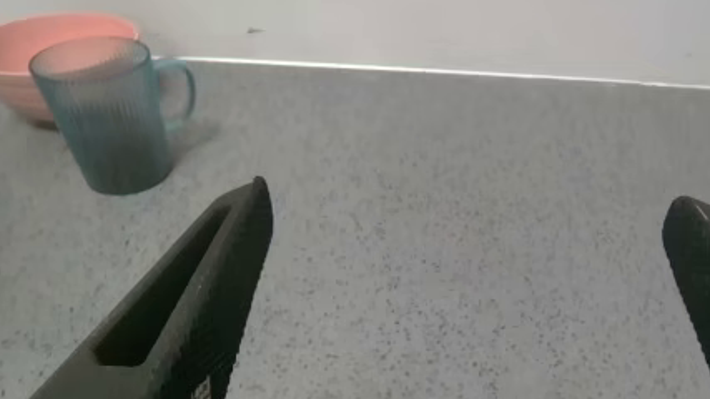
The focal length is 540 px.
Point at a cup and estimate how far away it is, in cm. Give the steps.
Location: (128, 153)
Edges: (93, 38), (164, 179)
Apparent size = sqrt((164 - 93)^2 + (179 - 38)^2) = 158 px
True size: about 12.7 cm
Distance from the camera = focal length * true size / apparent size = 540 * 12.7 / 158 = 43.4 cm
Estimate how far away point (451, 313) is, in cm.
38.7
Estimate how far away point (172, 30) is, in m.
0.640
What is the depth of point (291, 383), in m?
0.335
